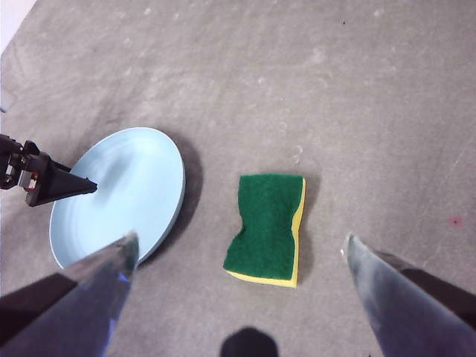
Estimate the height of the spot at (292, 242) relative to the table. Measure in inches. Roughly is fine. 1 inch.
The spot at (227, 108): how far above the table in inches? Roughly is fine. 0 inches.
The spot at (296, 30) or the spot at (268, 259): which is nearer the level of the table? The spot at (296, 30).
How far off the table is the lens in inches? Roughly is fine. 13 inches.
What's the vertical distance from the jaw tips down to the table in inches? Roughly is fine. 8 inches.
